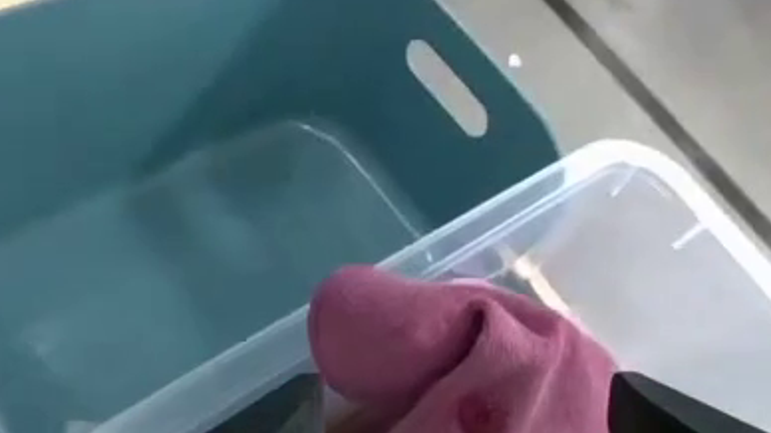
the teal bin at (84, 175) left-right relation to gripper	left
fingers to the teal bin forward along the tool axis	8.9 inches
